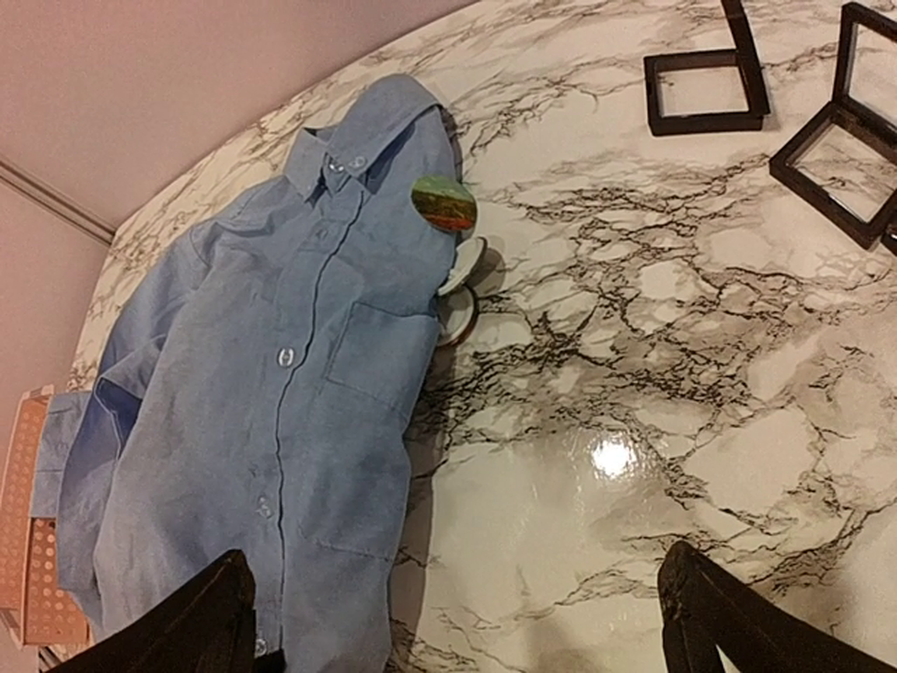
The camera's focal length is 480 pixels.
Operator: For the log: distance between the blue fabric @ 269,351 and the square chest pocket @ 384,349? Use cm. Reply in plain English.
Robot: distance from the blue fabric @ 269,351 to the square chest pocket @ 384,349 is roughly 8.0 cm
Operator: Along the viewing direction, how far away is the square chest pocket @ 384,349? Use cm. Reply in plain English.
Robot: The depth of the square chest pocket @ 384,349 is 23.8 cm.
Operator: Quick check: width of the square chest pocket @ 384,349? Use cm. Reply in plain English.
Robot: Edge to edge, the square chest pocket @ 384,349 spans 4.7 cm.
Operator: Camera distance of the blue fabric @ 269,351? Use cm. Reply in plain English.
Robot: The z-distance from the camera to the blue fabric @ 269,351 is 26.9 cm.
